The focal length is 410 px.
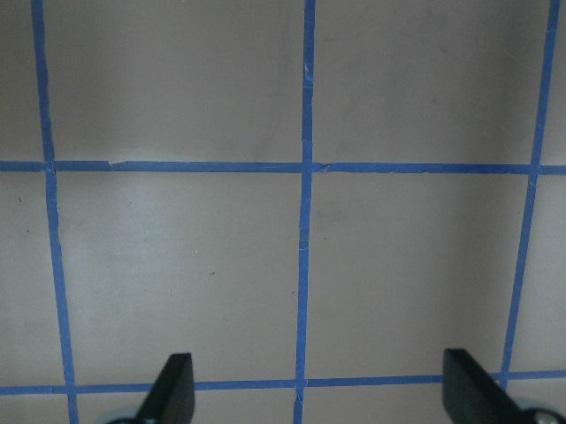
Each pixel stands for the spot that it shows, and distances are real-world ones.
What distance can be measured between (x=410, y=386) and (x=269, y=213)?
0.852ft

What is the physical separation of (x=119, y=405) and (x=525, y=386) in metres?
0.464

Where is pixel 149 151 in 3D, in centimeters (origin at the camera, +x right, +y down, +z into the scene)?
(-12.9, -5.8, 39.3)

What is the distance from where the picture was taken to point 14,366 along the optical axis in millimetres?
427

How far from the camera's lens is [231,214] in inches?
16.21

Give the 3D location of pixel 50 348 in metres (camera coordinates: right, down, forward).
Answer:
(-0.243, 0.142, 0.426)

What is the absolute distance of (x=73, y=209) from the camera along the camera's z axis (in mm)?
398

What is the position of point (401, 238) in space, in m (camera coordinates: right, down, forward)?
(0.122, 0.027, 0.431)

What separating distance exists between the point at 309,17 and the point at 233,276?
0.860 feet

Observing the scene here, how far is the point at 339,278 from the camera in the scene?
43.5cm

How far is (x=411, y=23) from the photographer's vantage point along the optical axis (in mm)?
387

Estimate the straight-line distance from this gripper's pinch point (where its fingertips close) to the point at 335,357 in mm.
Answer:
314

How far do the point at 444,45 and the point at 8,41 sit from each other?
400 millimetres

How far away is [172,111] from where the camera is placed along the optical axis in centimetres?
38.7

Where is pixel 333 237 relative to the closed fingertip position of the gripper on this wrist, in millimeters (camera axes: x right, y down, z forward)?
(39, -32, 265)

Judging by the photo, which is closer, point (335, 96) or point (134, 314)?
point (335, 96)

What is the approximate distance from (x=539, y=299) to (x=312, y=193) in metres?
0.284

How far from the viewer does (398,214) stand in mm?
425

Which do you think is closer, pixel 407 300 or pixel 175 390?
pixel 175 390

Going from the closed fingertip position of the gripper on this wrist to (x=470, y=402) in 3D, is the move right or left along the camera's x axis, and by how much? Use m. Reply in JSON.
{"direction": "right", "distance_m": 0.044}

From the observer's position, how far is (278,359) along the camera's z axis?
44.9cm

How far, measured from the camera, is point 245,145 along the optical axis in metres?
0.399

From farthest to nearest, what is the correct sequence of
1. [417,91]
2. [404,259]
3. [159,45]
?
[404,259] > [417,91] > [159,45]

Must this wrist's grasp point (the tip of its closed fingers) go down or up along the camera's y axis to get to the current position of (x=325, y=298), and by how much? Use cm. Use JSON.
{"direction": "down", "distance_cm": 3.4}

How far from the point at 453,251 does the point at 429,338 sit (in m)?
0.103

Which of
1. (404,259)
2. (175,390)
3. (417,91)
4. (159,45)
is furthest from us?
(404,259)

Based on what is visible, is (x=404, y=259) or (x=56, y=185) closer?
(x=56, y=185)
